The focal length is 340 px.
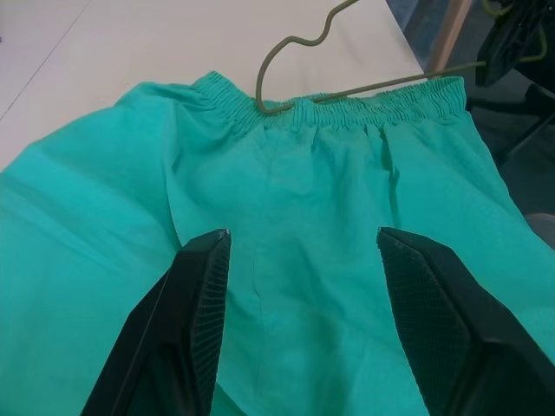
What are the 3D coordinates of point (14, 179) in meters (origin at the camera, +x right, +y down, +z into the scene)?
(-0.161, -0.018, 0.205)

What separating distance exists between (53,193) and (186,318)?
183 mm

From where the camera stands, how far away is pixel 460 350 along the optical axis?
6.2cm

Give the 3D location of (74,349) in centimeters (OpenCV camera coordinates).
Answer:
(-9.6, 6.6, 15.8)

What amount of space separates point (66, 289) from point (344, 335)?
0.473ft

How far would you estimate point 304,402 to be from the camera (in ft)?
0.446

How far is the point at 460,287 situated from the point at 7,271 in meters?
0.216

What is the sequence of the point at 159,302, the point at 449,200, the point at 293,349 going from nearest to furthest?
the point at 159,302 < the point at 293,349 < the point at 449,200

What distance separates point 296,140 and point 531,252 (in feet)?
0.513

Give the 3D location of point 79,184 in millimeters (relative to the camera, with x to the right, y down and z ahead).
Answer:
(-119, -15, 202)

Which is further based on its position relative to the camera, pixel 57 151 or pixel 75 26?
pixel 75 26

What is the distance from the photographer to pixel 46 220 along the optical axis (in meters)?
0.193

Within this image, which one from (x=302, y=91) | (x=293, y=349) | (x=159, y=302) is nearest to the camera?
(x=159, y=302)

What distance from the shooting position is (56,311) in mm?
170

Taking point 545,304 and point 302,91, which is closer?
point 545,304

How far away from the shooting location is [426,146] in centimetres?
23.4

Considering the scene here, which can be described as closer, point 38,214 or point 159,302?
point 159,302

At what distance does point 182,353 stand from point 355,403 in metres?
0.101

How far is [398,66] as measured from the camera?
0.328m

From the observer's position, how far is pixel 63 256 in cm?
18.6

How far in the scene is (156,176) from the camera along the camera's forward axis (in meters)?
0.205

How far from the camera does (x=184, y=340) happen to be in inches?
2.45

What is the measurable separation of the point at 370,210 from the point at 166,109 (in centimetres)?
14.8
